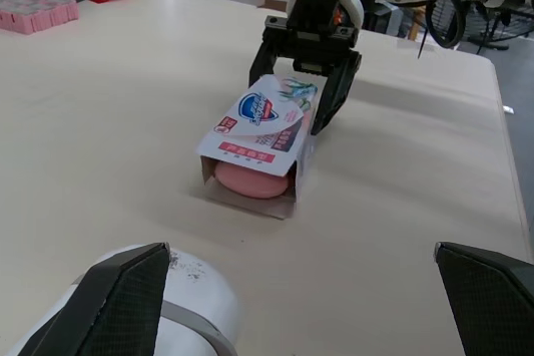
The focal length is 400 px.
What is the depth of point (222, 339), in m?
0.132
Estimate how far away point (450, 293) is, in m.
0.097
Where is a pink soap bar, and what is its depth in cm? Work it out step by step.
Position in the image: (249, 183)
Edge pixels: (214, 175), (286, 189)
Size in pixels = √((286 − 214)² + (189 − 175)²) = 73 px
Actual size ≈ 4.5 cm
Distance from the camera = focal length × actual size / size in pixels = 400 × 4.5 / 73 = 24.7 cm
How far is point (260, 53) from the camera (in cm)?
32.7
